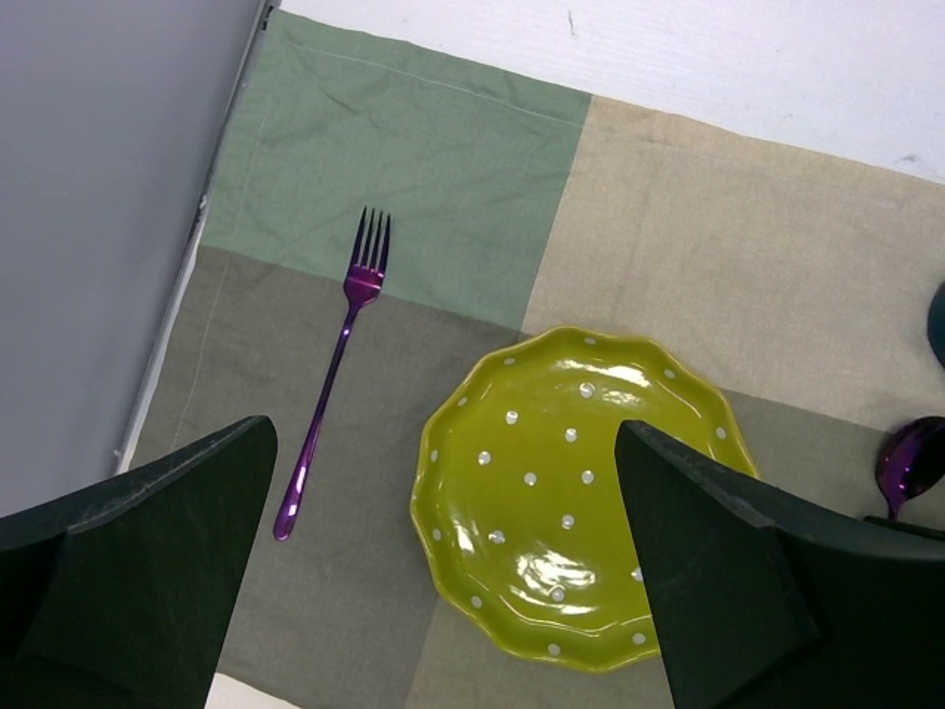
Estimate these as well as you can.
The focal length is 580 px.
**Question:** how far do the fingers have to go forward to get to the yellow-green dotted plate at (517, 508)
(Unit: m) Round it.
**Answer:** 0.07 meters

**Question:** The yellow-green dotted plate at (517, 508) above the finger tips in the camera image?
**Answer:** nope

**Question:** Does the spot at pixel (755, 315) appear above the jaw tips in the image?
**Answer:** yep

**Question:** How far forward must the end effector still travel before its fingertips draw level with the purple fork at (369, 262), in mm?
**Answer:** 197 millimeters

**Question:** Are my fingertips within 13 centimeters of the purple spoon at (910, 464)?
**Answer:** nope

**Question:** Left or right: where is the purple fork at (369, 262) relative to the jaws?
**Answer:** left

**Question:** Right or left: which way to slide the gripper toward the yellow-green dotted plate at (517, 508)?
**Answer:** right

